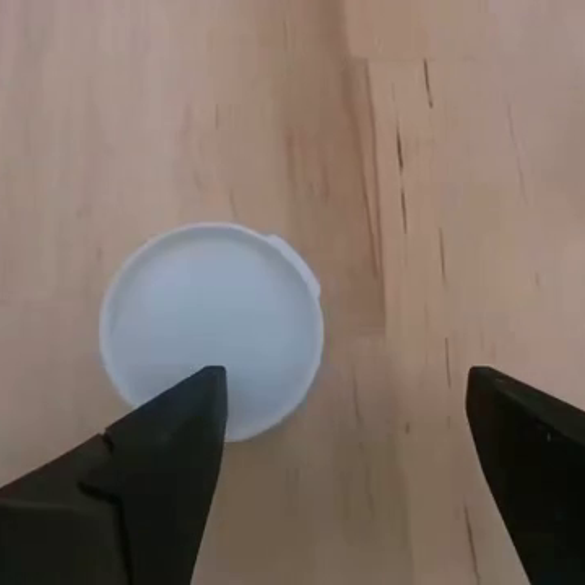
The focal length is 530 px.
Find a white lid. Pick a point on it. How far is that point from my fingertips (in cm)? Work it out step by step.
Where the fingertips would meet: at (354, 384), depth ≈ 10.9 cm
White lid: at (212, 303), depth ≈ 11.2 cm
Ahead = object depth - fingertip depth = 11.2 - 10.9 = 0.3 cm
Right of the fingertips ≈ -3.0 cm
Down from the fingertips ≈ -1.7 cm
Total distance = sqrt(ahead^2 + right^2 + down^2) = sqrt(0.3^2 + (-3.0)^2 + (-1.7)^2) = 3.5 cm
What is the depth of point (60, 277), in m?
0.113
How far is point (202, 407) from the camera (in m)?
0.086
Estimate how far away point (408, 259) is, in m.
0.126
